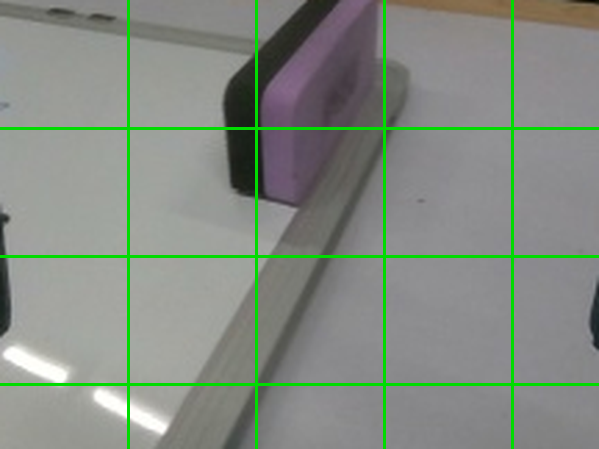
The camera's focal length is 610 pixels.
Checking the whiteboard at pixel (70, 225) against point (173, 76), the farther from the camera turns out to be point (173, 76).
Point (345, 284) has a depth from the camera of 22.1 cm.
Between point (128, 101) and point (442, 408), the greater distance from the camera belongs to point (128, 101).
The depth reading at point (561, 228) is 24.5 cm.
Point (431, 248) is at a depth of 23.5 cm.
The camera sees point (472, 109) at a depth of 31.1 cm.
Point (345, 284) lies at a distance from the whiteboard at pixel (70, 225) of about 10.8 cm.
